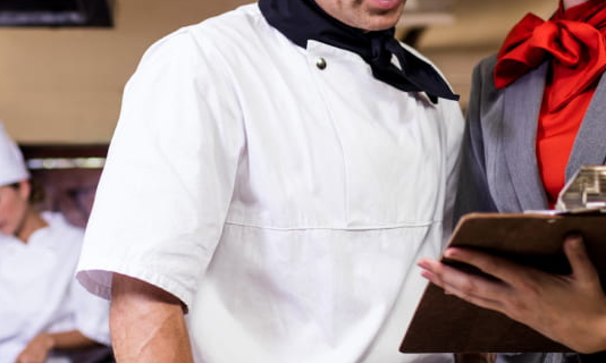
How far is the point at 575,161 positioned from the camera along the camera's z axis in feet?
3.75

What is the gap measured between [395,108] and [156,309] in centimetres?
47

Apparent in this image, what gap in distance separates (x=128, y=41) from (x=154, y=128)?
548 centimetres

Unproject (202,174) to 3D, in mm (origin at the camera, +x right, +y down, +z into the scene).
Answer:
(-115, -9, 1137)

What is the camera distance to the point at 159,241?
42.7 inches

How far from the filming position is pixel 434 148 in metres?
1.40

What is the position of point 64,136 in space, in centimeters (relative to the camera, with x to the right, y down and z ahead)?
(-154, -29, 633)

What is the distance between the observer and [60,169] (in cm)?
640

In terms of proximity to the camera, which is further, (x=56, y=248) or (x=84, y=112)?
(x=84, y=112)

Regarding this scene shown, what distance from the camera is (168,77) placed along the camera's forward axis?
1.18 metres

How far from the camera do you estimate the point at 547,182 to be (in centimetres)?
121

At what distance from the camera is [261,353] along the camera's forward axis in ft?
3.99

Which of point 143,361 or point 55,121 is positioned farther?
point 55,121

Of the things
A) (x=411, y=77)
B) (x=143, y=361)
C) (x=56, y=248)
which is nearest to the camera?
(x=143, y=361)

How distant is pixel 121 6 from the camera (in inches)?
255

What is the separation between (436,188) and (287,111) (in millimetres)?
254

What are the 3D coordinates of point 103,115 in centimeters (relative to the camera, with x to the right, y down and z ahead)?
(-129, -43, 639)

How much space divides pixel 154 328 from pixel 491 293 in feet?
1.31

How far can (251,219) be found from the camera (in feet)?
4.06

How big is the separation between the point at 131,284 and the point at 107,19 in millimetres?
1787

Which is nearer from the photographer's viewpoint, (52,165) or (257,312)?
(257,312)

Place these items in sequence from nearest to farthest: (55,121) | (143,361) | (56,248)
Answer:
(143,361), (56,248), (55,121)

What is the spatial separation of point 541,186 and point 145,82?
480mm
